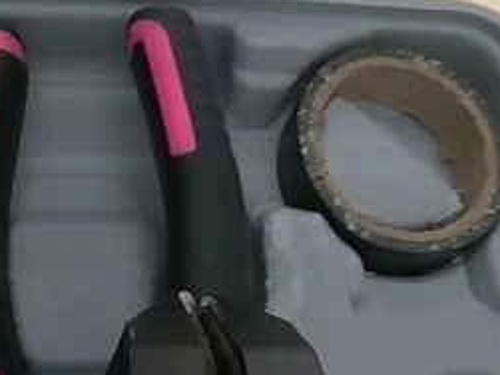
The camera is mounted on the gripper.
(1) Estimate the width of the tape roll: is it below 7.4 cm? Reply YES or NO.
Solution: YES
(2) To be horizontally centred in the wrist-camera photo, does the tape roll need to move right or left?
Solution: left
